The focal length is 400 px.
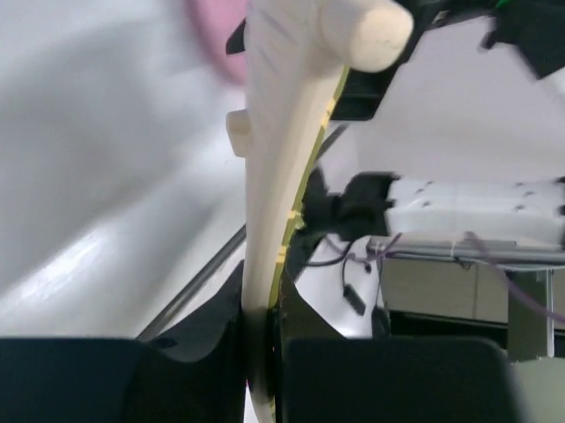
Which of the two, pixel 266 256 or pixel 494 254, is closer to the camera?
pixel 266 256

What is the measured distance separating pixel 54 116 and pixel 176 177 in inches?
5.01

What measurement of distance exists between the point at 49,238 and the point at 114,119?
0.364ft

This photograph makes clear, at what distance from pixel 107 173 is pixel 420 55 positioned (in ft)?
1.966

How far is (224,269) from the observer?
44.7 cm

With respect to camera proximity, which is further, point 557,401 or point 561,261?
point 557,401

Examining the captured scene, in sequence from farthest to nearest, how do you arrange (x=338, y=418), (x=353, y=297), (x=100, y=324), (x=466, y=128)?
(x=353, y=297)
(x=466, y=128)
(x=100, y=324)
(x=338, y=418)

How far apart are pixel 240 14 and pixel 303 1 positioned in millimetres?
464

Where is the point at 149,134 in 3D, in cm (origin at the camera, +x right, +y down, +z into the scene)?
(-12.2, -7.0, 36.0)

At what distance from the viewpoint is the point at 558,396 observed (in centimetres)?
259.4

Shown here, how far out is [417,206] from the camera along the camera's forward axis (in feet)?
1.627

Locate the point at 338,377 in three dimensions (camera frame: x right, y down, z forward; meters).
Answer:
(0.005, 0.014, 0.032)

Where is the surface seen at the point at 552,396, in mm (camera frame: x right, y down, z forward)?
(1812, 1244, 2605)

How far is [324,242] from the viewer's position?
697 mm

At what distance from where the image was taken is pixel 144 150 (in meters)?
0.355

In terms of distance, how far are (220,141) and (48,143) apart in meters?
0.200

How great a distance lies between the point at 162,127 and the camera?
373 millimetres

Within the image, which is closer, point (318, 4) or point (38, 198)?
point (318, 4)

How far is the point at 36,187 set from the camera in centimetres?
27.0

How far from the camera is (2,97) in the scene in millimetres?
253

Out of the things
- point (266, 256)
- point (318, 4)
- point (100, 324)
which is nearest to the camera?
point (318, 4)

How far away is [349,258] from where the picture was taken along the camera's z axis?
799 millimetres

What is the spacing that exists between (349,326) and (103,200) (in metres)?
0.615
